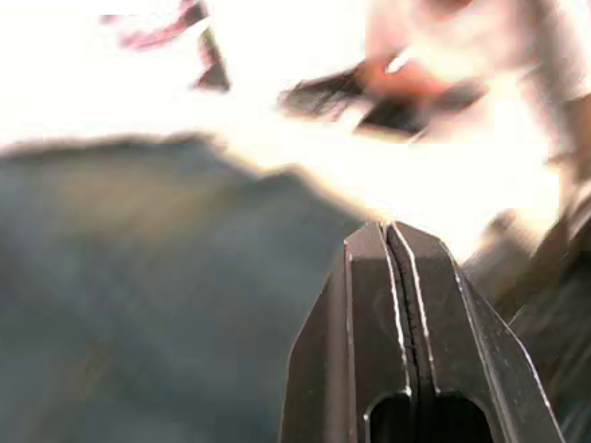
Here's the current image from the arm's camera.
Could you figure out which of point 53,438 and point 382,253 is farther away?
point 53,438
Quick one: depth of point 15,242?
roughly 0.295 m
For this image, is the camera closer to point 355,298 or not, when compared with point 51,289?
yes
